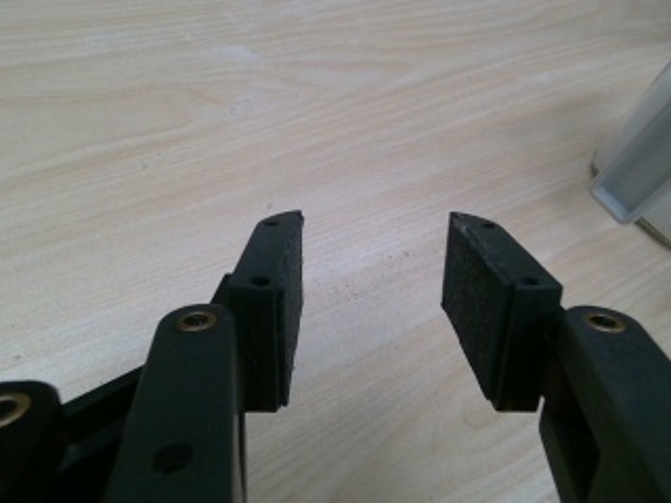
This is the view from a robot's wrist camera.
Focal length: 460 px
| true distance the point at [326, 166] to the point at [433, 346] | 9.0 cm. |
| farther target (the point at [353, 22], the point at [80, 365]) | The point at [353, 22]. |
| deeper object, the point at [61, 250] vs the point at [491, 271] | The point at [61, 250]. |
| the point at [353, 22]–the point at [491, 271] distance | 23.2 cm. |
